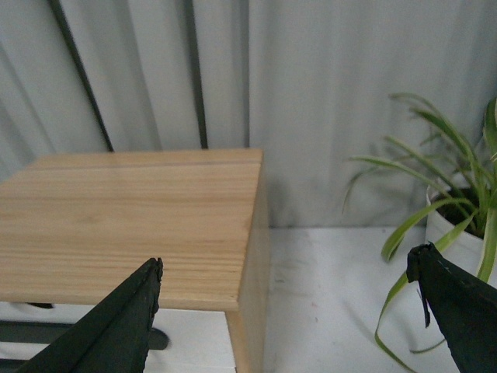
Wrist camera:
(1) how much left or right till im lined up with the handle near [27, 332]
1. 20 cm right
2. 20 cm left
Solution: 2. 20 cm left
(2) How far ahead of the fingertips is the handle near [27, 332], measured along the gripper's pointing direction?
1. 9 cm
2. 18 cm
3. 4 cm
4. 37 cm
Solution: 1. 9 cm
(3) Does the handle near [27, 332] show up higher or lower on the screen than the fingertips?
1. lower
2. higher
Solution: 1. lower
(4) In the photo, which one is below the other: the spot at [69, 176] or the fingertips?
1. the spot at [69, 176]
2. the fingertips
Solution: 2. the fingertips
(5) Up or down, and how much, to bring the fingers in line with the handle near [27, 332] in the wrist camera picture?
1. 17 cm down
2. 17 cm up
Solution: 1. 17 cm down
